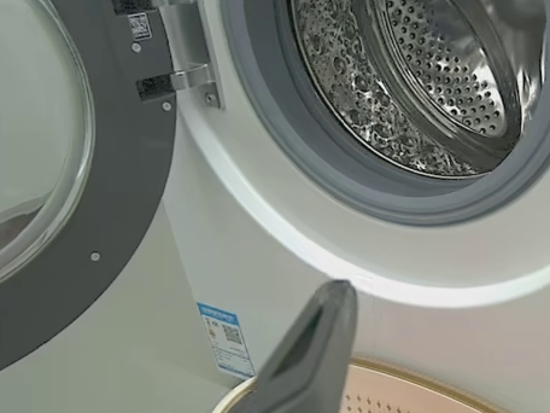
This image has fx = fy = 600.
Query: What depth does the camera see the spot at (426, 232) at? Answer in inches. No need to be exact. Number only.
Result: 21
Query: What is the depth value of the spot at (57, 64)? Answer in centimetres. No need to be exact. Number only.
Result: 54
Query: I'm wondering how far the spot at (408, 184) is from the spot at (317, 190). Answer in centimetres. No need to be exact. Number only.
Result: 9
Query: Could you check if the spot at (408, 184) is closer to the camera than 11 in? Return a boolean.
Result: false
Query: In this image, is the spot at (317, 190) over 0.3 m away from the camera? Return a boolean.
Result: true
